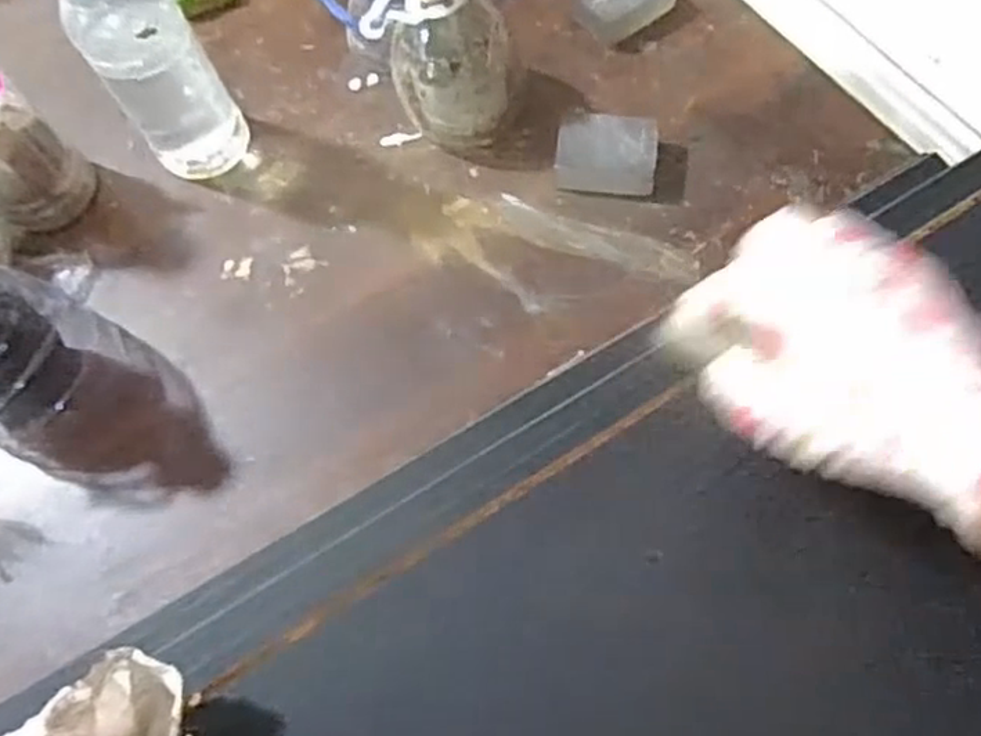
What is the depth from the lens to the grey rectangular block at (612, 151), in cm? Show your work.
Edges: (554, 156), (658, 156)
Actual size parallel to the image plane ≈ 7.4 cm
Apparent size = 658 − 554 = 104 px
Focal length ≈ 880 px
Distance = focal length × actual size / apparent size = 880 × 7.4 / 104 = 62.6 cm
